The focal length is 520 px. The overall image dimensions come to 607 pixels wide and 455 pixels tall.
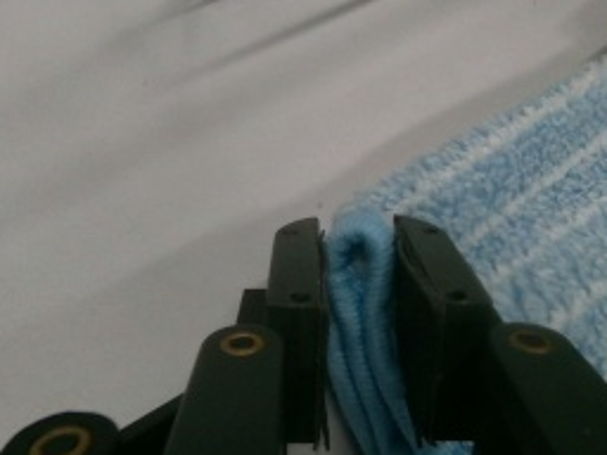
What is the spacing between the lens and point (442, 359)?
70 mm

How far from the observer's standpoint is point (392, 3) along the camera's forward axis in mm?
160

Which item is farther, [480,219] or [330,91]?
[330,91]

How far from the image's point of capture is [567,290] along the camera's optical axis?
0.10 m

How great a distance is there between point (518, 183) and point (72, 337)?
0.318ft

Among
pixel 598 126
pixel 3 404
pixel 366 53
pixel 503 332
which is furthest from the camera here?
pixel 366 53

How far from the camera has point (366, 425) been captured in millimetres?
88

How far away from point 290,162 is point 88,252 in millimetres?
51

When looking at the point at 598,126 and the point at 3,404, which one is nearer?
the point at 3,404

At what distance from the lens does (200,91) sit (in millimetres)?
133

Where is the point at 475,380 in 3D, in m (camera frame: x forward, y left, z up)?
(0.070, -0.023, -0.021)

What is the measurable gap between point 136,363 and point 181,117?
6.1cm

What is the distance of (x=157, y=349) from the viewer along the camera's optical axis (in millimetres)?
104

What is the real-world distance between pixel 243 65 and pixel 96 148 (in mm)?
45

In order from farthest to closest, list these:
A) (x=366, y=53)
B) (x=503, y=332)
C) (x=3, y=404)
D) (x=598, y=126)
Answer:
1. (x=366, y=53)
2. (x=598, y=126)
3. (x=3, y=404)
4. (x=503, y=332)

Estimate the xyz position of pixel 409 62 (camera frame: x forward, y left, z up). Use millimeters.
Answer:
(150, -31, 48)

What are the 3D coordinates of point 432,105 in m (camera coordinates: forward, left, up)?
(0.145, -0.036, 0.034)

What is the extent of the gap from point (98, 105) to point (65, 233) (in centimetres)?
3.5

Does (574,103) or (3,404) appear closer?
(3,404)

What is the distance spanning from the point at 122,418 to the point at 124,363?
0.01 metres

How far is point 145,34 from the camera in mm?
137

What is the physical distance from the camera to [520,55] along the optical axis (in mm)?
160

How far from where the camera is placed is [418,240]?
0.08 meters
